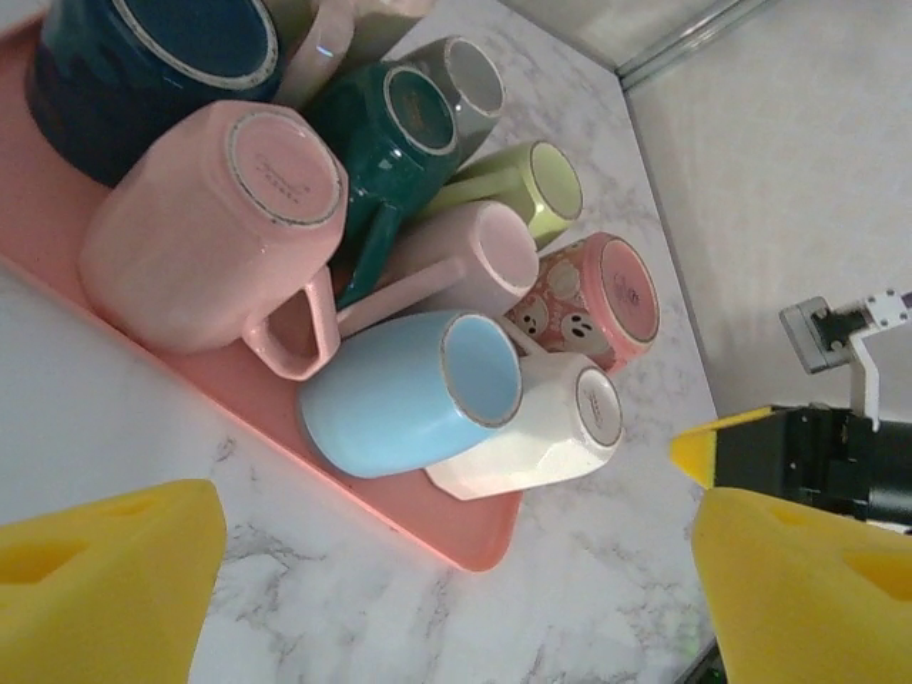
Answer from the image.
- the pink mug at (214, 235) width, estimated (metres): 0.100
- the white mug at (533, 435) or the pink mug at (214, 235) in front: pink mug
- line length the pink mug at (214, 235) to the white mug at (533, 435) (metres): 0.185
